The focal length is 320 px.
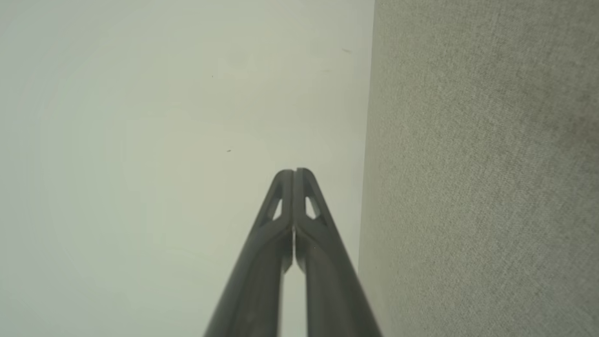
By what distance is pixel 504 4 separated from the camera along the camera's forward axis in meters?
0.156

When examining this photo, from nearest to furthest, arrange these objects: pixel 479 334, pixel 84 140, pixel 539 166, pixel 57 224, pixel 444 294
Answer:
pixel 539 166 < pixel 479 334 < pixel 444 294 < pixel 84 140 < pixel 57 224

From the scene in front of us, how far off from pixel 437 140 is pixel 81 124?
486mm

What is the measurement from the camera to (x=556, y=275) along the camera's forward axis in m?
0.141

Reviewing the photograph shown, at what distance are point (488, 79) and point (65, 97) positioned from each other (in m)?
0.524

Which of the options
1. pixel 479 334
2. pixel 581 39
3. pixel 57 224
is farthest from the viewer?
pixel 57 224

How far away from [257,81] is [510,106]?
0.397 metres

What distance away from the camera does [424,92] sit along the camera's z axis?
0.256 m

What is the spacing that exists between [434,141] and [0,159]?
2.011 feet

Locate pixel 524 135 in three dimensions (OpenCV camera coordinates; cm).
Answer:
(11.2, -1.6, 15.2)

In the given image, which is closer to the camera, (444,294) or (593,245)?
(593,245)

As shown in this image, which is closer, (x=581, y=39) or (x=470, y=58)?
(x=581, y=39)

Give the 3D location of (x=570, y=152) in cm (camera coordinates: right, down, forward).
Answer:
(11.5, -0.7, 12.8)

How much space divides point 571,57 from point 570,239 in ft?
0.255

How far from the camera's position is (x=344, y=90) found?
52.4 centimetres

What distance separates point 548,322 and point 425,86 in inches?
7.03

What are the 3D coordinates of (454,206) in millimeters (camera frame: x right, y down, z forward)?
(112, 27, 224)

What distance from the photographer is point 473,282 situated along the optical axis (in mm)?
209

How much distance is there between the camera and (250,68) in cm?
49.8

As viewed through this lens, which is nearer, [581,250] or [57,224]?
[581,250]

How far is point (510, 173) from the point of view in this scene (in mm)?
164

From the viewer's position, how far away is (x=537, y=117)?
0.143 meters

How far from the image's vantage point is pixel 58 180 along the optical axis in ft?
1.635
